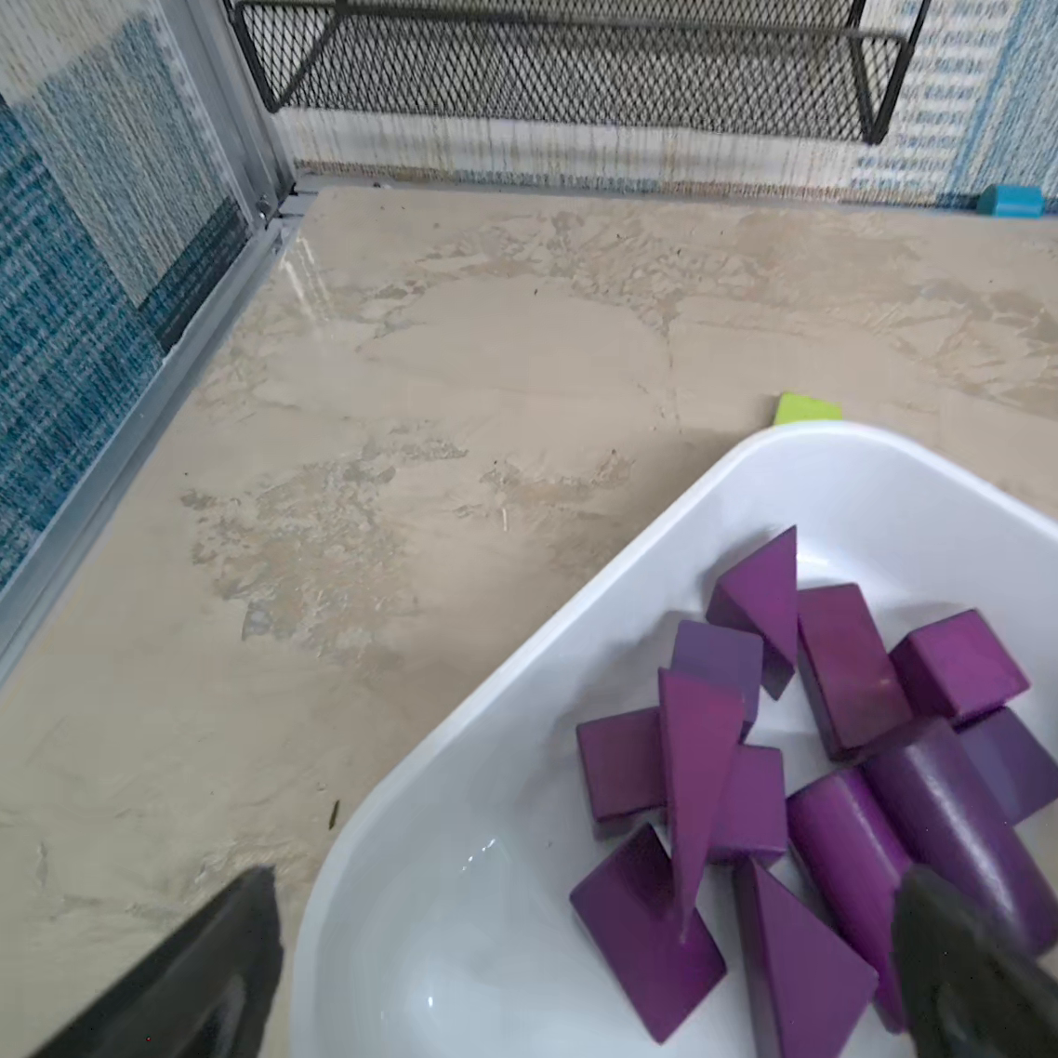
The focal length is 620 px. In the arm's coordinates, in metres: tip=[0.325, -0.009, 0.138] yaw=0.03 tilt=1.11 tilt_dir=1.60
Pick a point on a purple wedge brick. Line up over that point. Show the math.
Purple wedge brick: pixel (665, 962)
Going straight down, the gripper lands at: (590, 966)
Error right in the picture ~ 0.021 m
Error up in the picture ~ -0.002 m
Picture right, in the arm's axes = (cos(yaw), sin(yaw)) = (cos(0.03), sin(0.03)) = (1.000, 0.030)
Picture up, in the arm's axes = (-sin(yaw), cos(yaw)) = (-0.030, 1.000)
Move = error right * picture right + error up * picture up = 0.021 * (1.000, 0.030) + (-0.002) * (-0.030, 1.000) = (0.021, -0.001) m
Goal = tip + move = (0.325, -0.009) + (0.021, -0.001) = (0.346, -0.010) m
Length of the move = sqrt(0.021**2 + (-0.001)**2) = 0.021 m
Lined up before moving (within 0.02 m)? 0.021 >= 0.02, so no
